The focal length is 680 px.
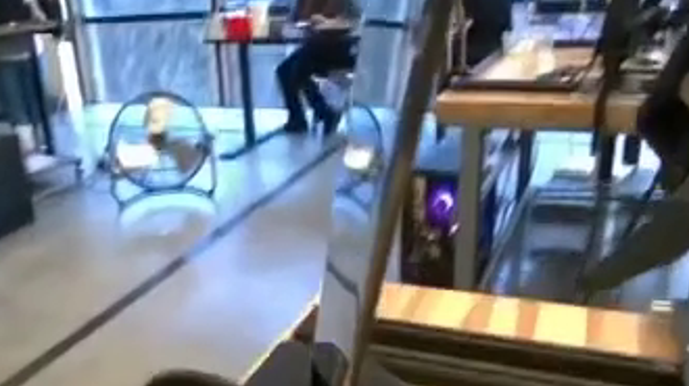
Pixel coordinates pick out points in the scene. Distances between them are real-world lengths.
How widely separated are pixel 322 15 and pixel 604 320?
3.751m

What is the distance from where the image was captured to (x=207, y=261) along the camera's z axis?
2.963 m

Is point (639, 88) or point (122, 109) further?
point (122, 109)

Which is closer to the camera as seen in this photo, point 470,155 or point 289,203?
point 470,155

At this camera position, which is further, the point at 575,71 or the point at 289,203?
the point at 289,203

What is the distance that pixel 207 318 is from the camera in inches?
96.48

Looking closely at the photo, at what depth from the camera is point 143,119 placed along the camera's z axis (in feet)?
13.296

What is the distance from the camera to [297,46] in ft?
14.584

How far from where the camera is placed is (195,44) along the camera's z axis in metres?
5.084

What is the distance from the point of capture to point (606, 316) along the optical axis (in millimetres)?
678

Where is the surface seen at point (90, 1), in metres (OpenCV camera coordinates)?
(-2.002, -1.516, 5.261)

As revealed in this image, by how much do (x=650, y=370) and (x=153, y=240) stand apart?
9.485 ft

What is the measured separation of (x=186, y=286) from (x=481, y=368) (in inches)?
89.56

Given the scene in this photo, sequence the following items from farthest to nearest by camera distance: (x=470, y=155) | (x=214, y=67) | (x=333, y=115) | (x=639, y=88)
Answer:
(x=214, y=67)
(x=333, y=115)
(x=470, y=155)
(x=639, y=88)

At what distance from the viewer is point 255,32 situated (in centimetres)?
421.8

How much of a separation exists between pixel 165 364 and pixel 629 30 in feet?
5.336

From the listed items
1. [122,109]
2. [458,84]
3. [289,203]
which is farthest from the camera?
[122,109]

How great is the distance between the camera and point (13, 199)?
3.365m

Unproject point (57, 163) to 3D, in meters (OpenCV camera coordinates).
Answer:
(-1.756, -0.185, 3.988)

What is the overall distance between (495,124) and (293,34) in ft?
8.546

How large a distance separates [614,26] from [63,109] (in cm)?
437.9

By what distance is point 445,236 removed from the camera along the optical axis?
231.9cm

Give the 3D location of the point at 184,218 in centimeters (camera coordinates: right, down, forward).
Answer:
(-84.6, 13.1, 351.1)
